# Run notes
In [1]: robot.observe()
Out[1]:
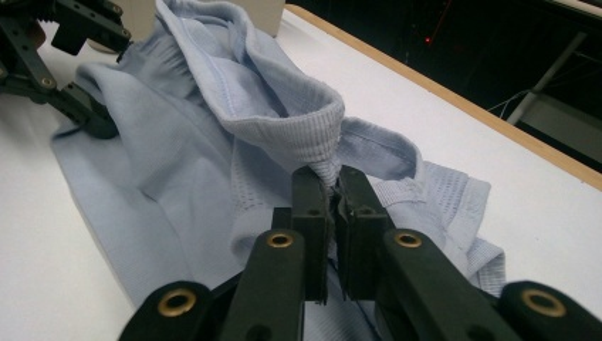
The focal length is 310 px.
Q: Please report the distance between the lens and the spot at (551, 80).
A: About 52.9 in.
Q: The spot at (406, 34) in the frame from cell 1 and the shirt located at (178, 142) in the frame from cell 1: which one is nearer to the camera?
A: The shirt located at (178, 142) in the frame from cell 1.
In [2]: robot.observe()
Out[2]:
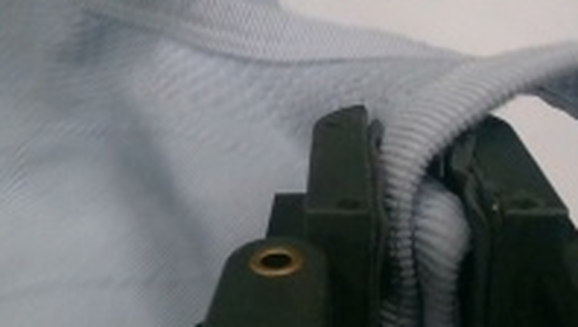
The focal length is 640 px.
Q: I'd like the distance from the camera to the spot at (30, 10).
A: About 7.5 in.
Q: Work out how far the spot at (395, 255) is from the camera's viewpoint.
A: About 3.5 in.
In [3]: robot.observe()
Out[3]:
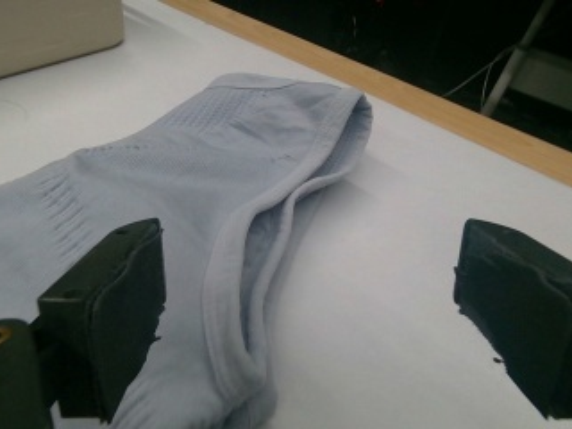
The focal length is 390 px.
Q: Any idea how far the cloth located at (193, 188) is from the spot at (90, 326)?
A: About 5.3 in.
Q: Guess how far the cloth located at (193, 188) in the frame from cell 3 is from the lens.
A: About 7.6 in.
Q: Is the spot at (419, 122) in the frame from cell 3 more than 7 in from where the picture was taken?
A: Yes.
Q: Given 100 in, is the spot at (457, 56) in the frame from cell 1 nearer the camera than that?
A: Yes.
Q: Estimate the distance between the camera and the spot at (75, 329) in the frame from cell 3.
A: About 2.4 in.
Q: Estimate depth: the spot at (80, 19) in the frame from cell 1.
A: About 8.7 in.
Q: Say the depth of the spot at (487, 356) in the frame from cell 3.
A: About 7.3 in.
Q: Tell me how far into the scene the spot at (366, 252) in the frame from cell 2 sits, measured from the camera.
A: About 3.0 in.
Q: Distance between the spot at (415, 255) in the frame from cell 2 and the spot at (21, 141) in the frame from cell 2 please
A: About 5.8 in.
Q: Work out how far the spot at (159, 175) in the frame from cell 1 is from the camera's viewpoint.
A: About 7.6 in.
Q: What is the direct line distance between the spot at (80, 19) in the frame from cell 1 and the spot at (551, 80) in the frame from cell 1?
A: About 67.4 in.
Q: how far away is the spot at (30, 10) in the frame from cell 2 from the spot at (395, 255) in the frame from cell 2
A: About 5.8 in.
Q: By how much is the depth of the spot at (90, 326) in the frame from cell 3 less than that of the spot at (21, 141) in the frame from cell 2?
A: 5.4 in.
